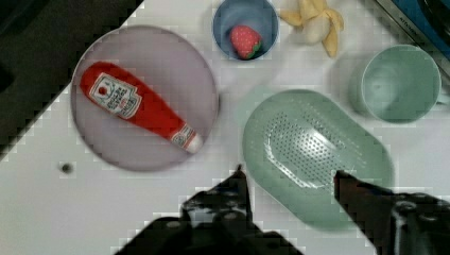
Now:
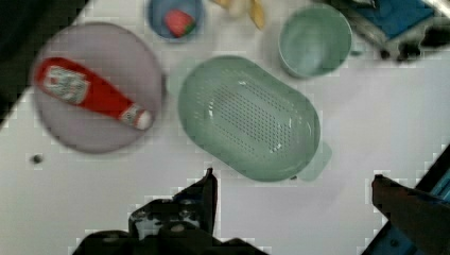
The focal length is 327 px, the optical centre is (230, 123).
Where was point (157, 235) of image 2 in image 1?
on the gripper
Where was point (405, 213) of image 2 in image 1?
on the gripper
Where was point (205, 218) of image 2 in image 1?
on the gripper
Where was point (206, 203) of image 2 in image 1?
on the gripper
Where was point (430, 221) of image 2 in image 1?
on the gripper
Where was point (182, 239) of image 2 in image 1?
on the gripper
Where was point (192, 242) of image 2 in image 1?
on the gripper
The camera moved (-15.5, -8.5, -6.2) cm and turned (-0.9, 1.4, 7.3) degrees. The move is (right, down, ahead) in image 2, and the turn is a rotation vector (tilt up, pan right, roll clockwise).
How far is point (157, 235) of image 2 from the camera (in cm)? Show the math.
In image 1: it moves with the camera, so can't triangulate
Depth by eye ≈ 10.6 cm
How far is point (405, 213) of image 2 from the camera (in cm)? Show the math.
In image 1: it moves with the camera, so can't triangulate
Depth by eye ≈ 14.2 cm
